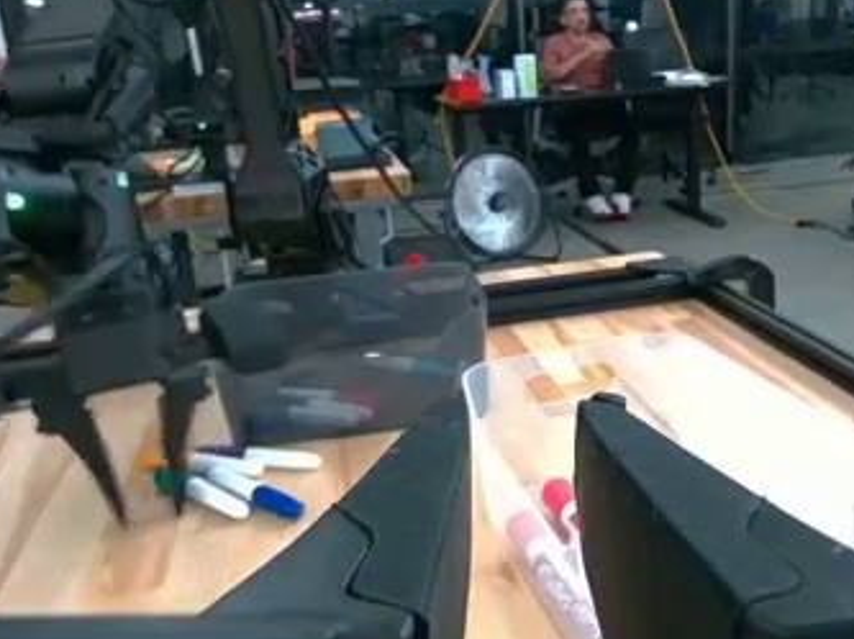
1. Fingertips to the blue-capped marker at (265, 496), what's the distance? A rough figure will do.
41 centimeters
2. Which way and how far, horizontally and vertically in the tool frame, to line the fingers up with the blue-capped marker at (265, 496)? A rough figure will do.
12 centimeters left and 23 centimeters down
